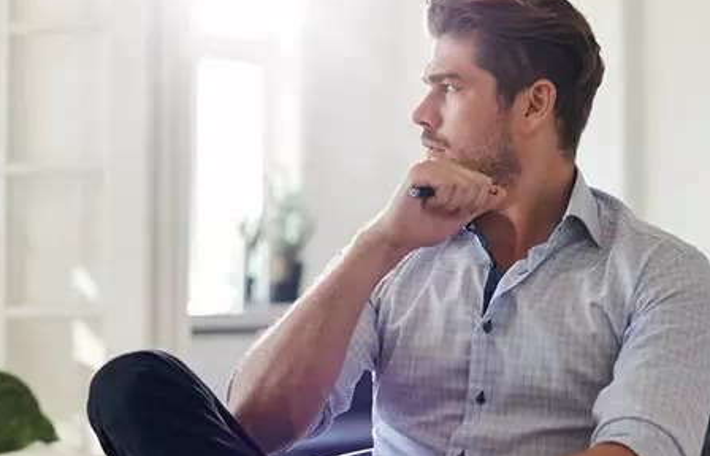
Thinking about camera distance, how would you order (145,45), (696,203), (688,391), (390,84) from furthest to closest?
(390,84) > (696,203) > (145,45) > (688,391)

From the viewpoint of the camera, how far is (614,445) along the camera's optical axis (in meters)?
1.52

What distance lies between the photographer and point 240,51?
5.77 meters

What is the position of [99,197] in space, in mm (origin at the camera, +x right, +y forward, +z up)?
(-583, 3153, 70)

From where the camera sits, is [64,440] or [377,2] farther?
[377,2]

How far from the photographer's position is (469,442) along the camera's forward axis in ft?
5.61

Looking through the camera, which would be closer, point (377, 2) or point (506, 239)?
point (506, 239)

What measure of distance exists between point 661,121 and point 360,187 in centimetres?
148

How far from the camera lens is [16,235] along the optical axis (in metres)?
3.24

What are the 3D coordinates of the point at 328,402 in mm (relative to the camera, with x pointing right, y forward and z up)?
(-34, 1826, -229)

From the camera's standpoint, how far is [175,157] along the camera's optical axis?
3.13m

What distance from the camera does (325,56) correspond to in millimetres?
6185

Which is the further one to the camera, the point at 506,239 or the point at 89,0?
the point at 89,0

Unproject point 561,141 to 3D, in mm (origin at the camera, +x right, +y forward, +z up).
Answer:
(268, 1822, 112)

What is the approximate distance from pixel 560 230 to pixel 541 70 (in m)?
0.21

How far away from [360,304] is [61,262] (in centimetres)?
158

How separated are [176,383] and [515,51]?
2.12ft

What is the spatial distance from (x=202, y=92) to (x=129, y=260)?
102 inches

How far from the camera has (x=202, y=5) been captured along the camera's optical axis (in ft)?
18.5

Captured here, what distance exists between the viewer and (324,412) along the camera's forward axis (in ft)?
6.00

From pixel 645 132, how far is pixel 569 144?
372 cm

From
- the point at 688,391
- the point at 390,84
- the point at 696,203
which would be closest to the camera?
the point at 688,391

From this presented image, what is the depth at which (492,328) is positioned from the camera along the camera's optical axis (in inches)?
68.0
